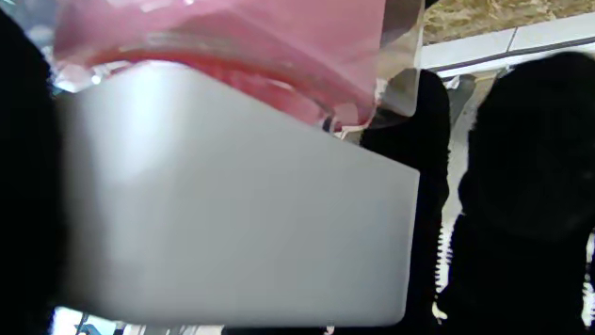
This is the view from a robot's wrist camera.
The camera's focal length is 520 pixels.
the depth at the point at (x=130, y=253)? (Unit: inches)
Looks like 2.4in.
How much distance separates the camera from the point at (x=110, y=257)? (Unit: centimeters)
Around 6.2cm.
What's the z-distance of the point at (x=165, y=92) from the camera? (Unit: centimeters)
It's roughly 6.5cm from the lens.
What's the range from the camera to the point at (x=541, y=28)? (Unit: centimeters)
53.1cm from the camera.
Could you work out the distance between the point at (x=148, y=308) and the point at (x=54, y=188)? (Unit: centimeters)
Estimated: 1.9cm.
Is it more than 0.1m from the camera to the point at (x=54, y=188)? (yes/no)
no
